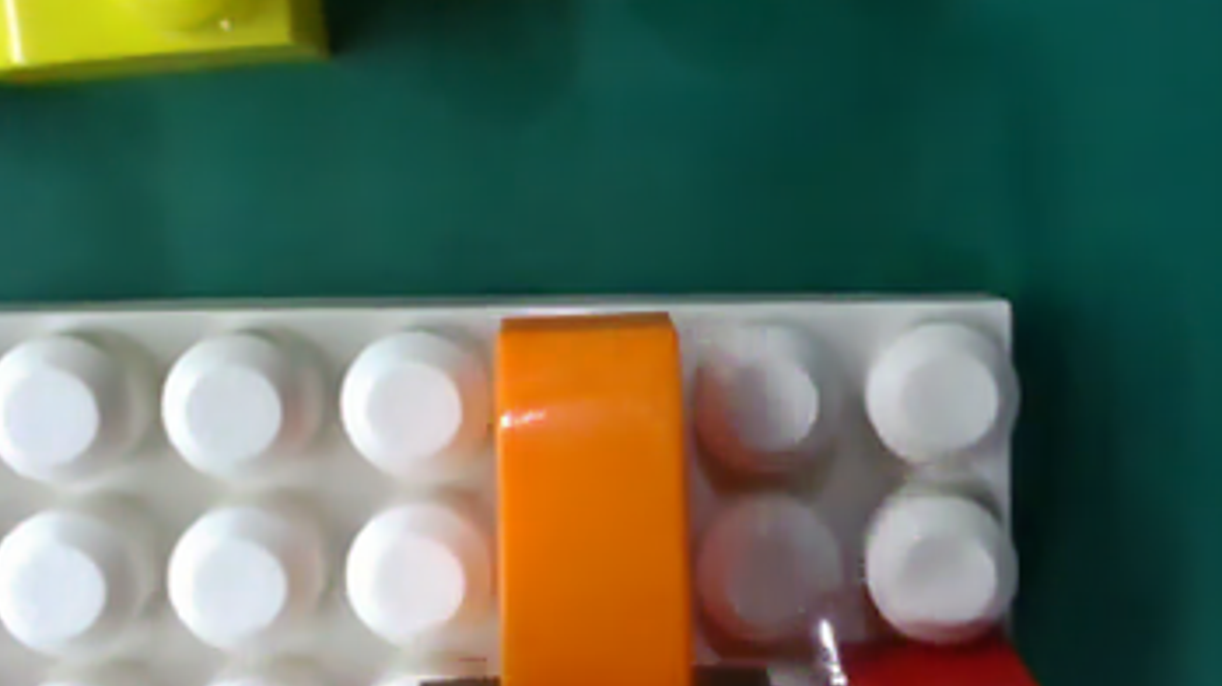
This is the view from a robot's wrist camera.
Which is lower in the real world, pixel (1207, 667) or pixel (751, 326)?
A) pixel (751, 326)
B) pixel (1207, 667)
B
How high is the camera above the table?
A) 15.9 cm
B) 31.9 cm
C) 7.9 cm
B
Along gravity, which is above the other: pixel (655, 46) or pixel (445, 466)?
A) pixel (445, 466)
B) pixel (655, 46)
A
